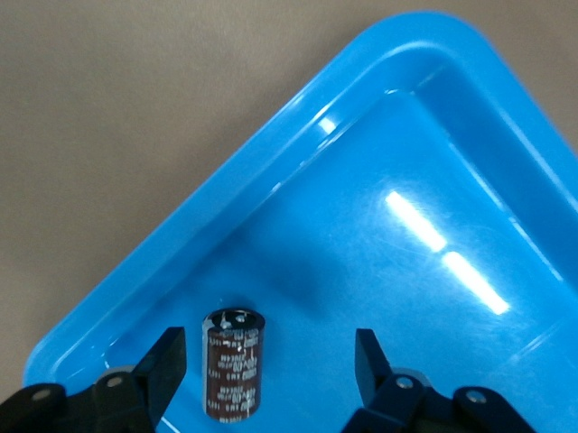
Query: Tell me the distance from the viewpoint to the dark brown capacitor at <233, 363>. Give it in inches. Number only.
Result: 6.1
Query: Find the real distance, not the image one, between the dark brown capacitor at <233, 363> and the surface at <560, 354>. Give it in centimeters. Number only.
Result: 16.9
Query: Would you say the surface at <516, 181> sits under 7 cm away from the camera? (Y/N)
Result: N
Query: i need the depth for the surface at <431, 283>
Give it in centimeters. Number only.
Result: 17.6
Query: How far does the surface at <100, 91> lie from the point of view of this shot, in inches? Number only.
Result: 6.6
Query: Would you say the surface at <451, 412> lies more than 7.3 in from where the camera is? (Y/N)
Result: N
